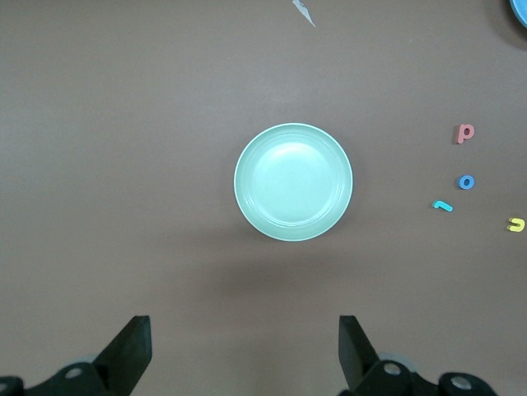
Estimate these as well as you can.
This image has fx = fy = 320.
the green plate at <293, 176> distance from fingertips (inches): 15.9
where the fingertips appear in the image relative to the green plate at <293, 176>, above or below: below
